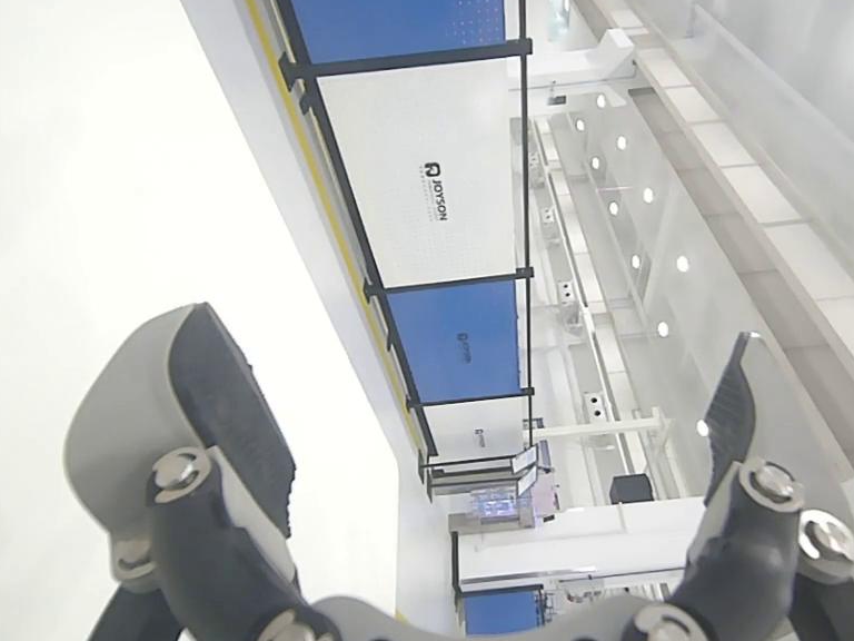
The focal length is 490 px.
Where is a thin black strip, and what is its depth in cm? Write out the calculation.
Position in the image: (507, 49)
Edges: (293, 74), (532, 46)
Apparent size = √((532 − 293)² + (74 − 46)²) = 241 px
Real size ≈ 87.1 cm
Depth = focal length × real size ÷ apparent size = 490 × 87.1 ÷ 241 = 177.1 cm
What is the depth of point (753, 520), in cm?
7.7
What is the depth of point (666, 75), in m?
5.29
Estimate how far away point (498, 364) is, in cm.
254.7
